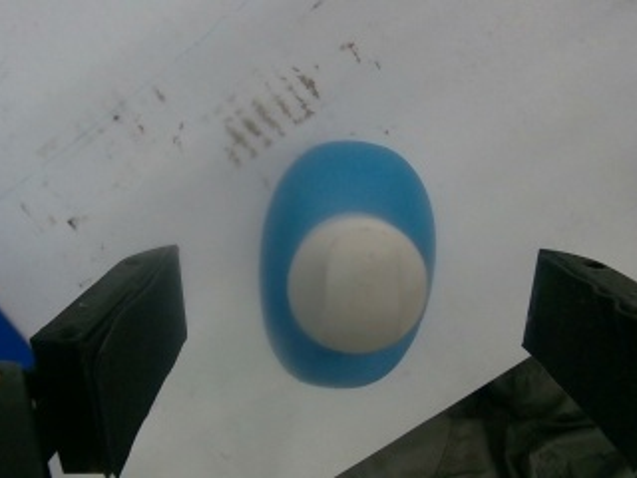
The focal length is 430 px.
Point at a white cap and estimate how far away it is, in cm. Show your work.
Position in the image: (359, 285)
Edges: (295, 253), (420, 316)
Size in pixels = sqrt((420 - 295)**2 + (316 - 253)**2) = 140 px
True size ~ 3.2 cm
Depth = focal length * true size / size in pixels = 430 * 3.2 / 140 = 9.8 cm
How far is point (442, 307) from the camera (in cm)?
29.9
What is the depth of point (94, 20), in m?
0.27
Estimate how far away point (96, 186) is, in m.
0.28
